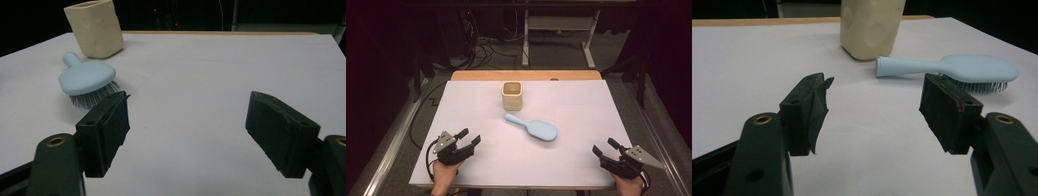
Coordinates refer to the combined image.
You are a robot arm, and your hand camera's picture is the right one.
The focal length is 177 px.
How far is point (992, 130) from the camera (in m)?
0.07
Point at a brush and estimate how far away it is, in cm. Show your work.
Pixel: (953, 69)
Endpoints: (876, 73), (1017, 73)
Size in the image = 1017 - 876 = 141 px
Real size ≈ 21.1 cm
Distance from the camera = focal length * real size / size in the image = 177 * 21.1 / 141 = 26.5 cm
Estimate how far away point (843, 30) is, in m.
0.30
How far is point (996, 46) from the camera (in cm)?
47.7
